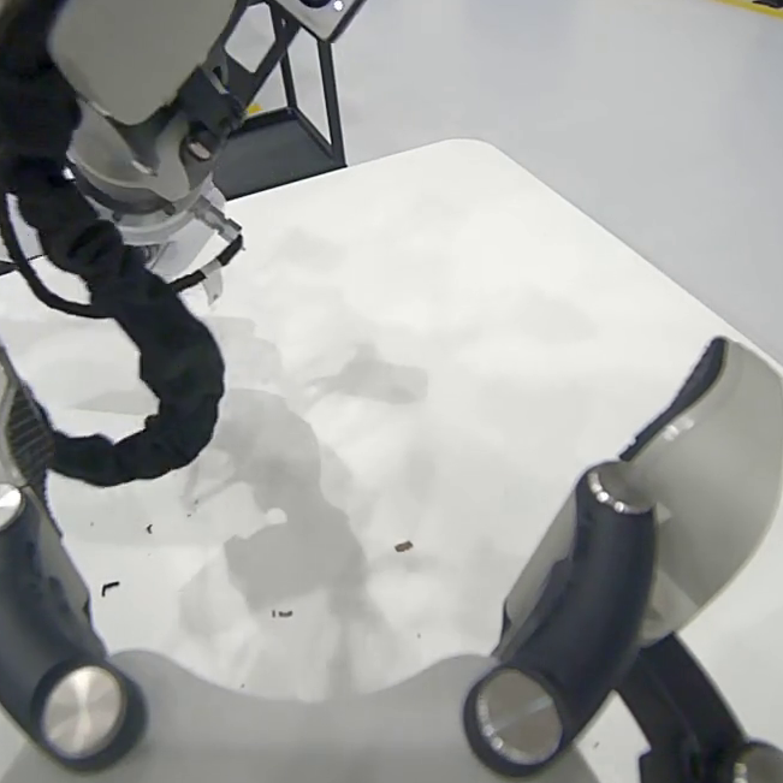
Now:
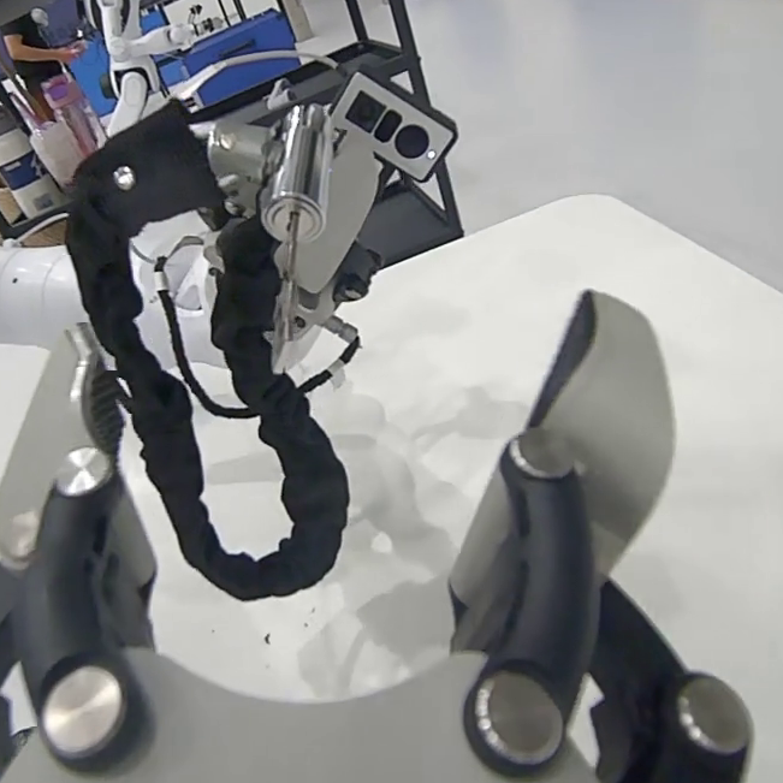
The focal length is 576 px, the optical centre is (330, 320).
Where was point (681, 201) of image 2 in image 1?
[540, 165]
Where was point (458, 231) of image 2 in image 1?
[342, 162]
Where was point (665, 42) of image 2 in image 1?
[544, 13]
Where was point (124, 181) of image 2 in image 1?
moved
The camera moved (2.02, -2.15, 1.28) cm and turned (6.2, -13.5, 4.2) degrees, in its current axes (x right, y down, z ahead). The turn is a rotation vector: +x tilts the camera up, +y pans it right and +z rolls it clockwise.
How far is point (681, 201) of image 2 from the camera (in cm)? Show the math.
Match in image 1: (540, 165)
Lens distortion: too large to triangulate
Estimated depth ≈ 181.8 cm
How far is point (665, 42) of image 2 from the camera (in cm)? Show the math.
Match in image 1: (544, 13)
Lens distortion: too large to triangulate
Estimated depth ≈ 296.8 cm
